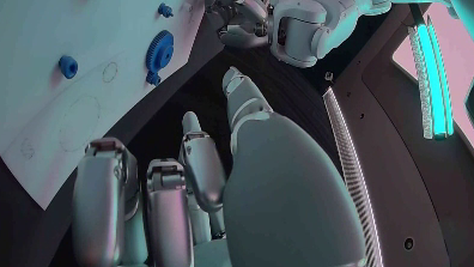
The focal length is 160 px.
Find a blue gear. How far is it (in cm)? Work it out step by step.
Position in the image: (159, 53)
Endpoints: (146, 80), (169, 32)
Size in the image = √((169 - 146)² + (80 - 32)²) = 53 px
True size ≈ 7.6 cm
Depth = focal length × true size / size in the image = 160 × 7.6 / 53 = 22.9 cm
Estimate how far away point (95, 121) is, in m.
0.165
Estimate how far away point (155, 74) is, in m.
0.248
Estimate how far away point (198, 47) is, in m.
0.429
